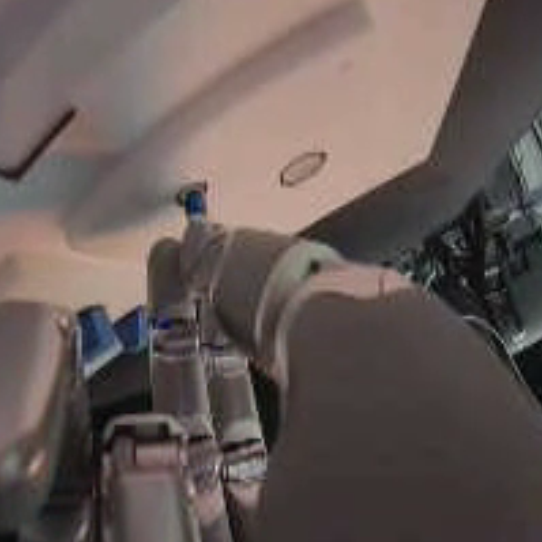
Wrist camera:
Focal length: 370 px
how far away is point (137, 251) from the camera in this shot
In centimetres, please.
15.4 cm

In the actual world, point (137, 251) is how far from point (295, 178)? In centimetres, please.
7.5 cm

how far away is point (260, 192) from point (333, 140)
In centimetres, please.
3.7 cm

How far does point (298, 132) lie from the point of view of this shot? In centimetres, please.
13.7 cm

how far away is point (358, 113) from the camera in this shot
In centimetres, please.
14.9 cm

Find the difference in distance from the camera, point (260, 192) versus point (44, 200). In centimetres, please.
6.5 cm

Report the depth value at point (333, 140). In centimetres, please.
16.0 cm

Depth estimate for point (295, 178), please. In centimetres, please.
17.0 cm

